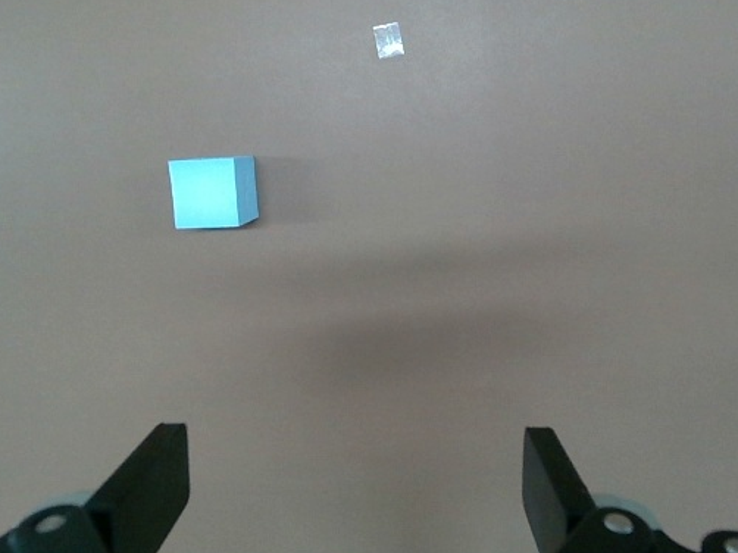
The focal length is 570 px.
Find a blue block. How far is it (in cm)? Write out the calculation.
Position in the image: (215, 194)
Edges: (172, 195), (255, 190)
Apparent size = √((255 - 172)² + (195 - 190)²) = 83 px
Real size ≈ 7.5 cm
Distance = focal length · real size / apparent size = 570 · 7.5 / 83 = 51.5 cm
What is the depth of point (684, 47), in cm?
51.9
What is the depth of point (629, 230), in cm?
55.2
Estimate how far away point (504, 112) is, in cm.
53.7
